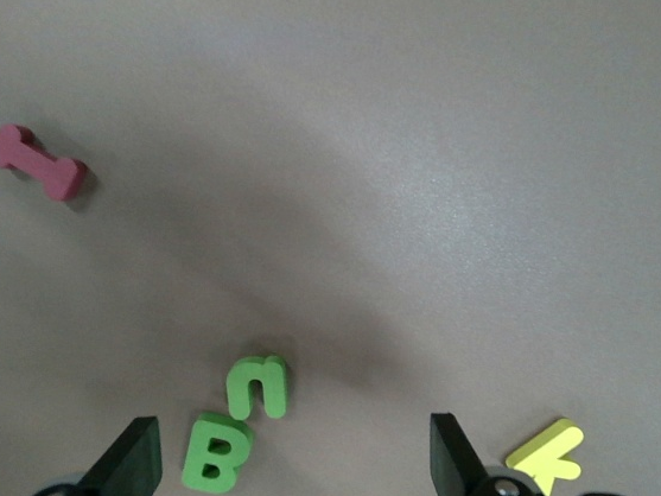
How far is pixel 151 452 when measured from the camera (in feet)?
0.46

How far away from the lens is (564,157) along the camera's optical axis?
0.592 ft

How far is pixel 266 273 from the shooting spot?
184 millimetres

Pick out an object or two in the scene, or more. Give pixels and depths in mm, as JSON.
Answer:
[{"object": "yellow letter", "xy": [547, 456], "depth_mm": 186}]

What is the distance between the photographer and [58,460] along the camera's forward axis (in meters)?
0.19

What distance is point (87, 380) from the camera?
18.8cm

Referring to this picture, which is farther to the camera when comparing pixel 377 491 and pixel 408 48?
pixel 377 491

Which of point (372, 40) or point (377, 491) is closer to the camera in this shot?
point (372, 40)

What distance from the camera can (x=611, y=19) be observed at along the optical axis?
0.17 m

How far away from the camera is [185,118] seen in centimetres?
17.6

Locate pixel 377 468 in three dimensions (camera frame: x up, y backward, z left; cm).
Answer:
(-9.4, -19.4, -2.0)

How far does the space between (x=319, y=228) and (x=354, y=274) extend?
23 mm

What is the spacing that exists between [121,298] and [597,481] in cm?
21.6

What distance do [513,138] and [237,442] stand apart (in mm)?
163

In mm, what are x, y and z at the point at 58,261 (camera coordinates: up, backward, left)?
(-5, -182, 109)

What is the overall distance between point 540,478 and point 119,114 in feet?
0.73

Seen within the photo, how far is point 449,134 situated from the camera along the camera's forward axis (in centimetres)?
17.9

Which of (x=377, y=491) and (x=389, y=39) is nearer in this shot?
(x=389, y=39)
